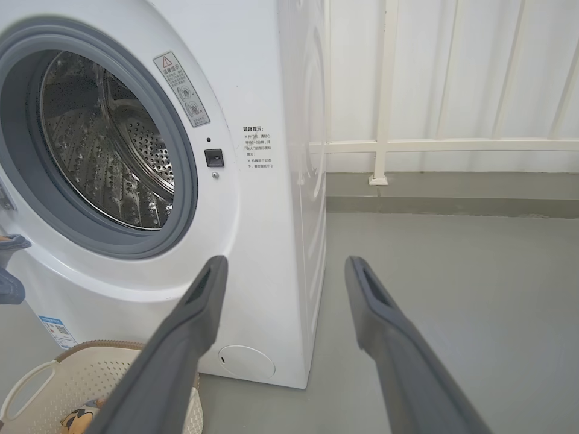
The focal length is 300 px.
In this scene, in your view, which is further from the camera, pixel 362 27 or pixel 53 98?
pixel 362 27

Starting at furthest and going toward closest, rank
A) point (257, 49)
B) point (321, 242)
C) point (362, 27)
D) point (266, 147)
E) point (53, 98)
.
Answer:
1. point (362, 27)
2. point (321, 242)
3. point (53, 98)
4. point (266, 147)
5. point (257, 49)

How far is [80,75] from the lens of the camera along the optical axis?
0.57 metres

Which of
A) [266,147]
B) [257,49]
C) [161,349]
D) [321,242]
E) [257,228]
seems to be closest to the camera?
[161,349]

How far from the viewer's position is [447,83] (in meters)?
0.94

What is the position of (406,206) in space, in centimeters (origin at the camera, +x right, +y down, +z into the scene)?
(40.6, -3.6, 104.4)

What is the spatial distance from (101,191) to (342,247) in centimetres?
65.5

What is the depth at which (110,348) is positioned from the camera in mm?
498

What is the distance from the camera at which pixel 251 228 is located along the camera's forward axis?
363mm

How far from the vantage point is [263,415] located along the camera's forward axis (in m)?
0.51

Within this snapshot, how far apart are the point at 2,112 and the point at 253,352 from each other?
20.04 inches

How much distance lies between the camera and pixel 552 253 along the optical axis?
2.662 ft

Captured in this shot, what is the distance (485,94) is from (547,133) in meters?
0.26

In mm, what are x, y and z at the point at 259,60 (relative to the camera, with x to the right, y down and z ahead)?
(-27, -144, 269)

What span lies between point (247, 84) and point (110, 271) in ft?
1.31

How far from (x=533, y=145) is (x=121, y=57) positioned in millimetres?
1199

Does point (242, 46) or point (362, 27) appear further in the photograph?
point (362, 27)

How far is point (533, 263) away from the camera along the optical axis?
0.79 m

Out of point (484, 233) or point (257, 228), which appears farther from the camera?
point (484, 233)

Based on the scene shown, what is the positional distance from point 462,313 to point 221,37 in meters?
0.71

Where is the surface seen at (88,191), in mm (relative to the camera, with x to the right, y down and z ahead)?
(-378, -48, 535)

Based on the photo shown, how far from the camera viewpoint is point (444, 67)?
3.071 feet

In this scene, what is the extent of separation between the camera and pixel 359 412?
1.640 ft
